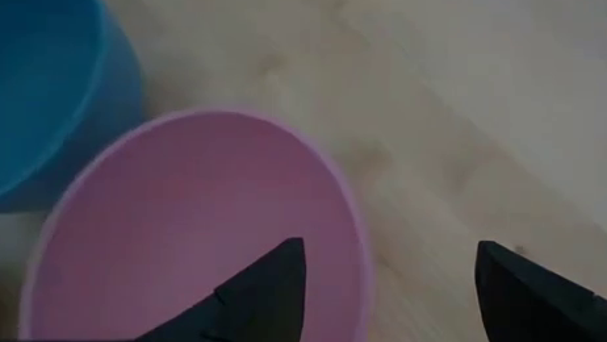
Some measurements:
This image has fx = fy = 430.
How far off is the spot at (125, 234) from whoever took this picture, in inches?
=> 8.6 in
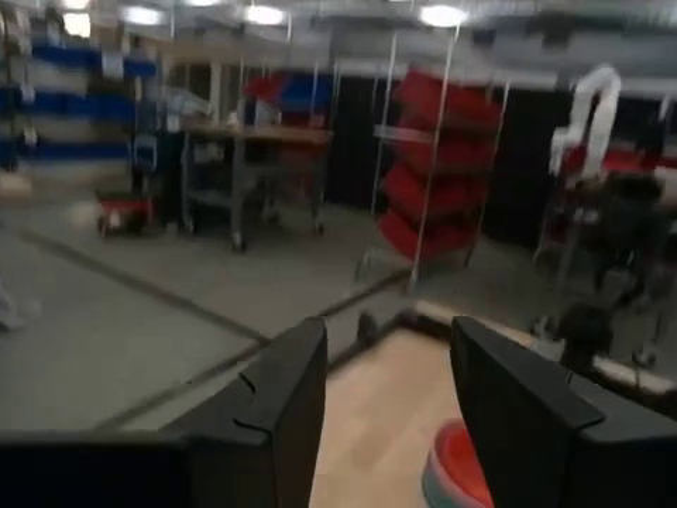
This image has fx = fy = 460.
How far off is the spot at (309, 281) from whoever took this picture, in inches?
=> 143.0 in
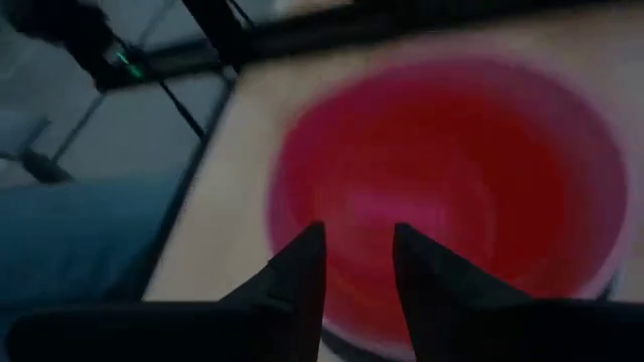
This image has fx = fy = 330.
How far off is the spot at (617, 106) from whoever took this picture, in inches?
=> 9.3 in
